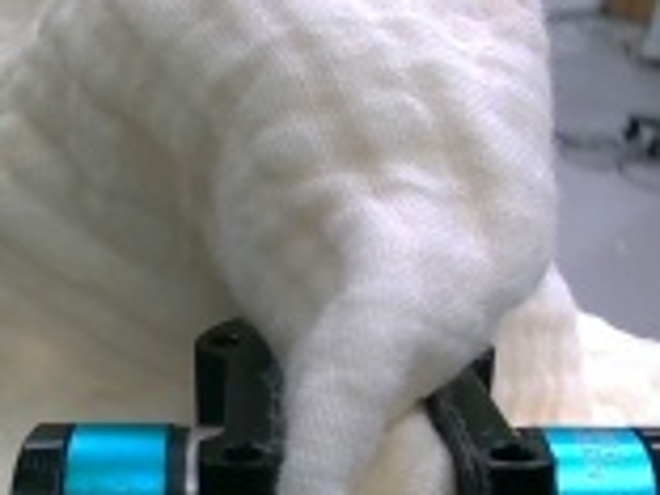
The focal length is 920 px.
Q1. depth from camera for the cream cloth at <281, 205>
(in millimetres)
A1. roughly 99 millimeters

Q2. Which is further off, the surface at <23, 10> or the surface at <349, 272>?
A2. the surface at <23, 10>

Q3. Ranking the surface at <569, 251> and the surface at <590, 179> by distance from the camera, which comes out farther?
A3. the surface at <590, 179>

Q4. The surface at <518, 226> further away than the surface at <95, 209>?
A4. no

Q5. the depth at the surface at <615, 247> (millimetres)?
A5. roughly 2665 millimeters

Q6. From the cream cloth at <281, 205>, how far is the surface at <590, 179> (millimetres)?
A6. roughly 3243 millimeters

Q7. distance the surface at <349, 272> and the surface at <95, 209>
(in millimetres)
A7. roughly 56 millimeters

